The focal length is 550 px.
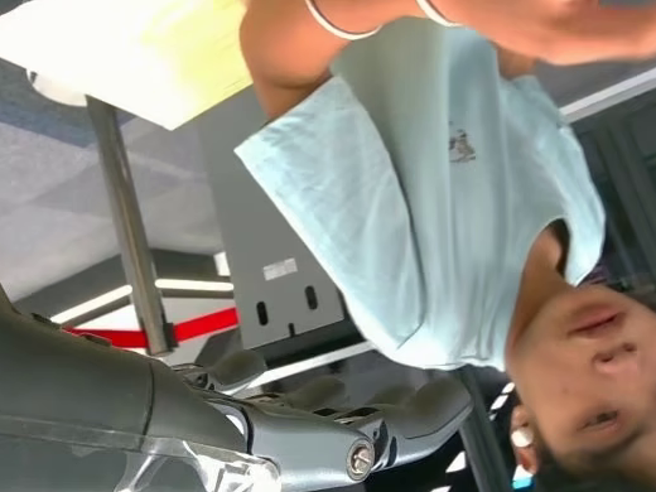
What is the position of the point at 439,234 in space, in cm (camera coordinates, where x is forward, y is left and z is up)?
(48.0, -9.8, 1.0)

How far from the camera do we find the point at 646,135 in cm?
332.7

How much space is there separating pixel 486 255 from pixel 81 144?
1.784 m

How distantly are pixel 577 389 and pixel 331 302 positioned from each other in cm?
60.3

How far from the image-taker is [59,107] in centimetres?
171.3

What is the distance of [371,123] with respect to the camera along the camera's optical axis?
497 millimetres

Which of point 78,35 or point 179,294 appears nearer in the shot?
point 78,35

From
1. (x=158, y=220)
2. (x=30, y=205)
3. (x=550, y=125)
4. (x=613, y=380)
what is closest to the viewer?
(x=613, y=380)

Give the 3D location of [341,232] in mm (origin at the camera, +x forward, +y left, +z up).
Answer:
(461, -11, 11)

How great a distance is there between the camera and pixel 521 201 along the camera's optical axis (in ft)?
1.873

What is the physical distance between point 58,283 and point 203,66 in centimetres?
300.2

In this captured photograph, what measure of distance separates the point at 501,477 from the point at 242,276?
267.8cm

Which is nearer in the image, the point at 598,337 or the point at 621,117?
the point at 598,337

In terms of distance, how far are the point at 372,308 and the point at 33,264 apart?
278.3 cm

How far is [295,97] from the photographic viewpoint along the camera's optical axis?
460 millimetres

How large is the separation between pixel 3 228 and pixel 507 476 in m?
2.944

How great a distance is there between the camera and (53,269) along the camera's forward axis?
2.934 m

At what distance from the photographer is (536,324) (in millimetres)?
510

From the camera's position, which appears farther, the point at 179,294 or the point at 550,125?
the point at 179,294

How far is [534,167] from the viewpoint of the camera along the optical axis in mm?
609

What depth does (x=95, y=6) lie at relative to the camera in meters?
0.437

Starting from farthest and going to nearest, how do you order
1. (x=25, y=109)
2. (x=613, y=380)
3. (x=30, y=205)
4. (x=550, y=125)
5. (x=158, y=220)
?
(x=158, y=220) → (x=30, y=205) → (x=25, y=109) → (x=550, y=125) → (x=613, y=380)

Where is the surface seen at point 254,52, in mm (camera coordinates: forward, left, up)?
(447, 60, 158)
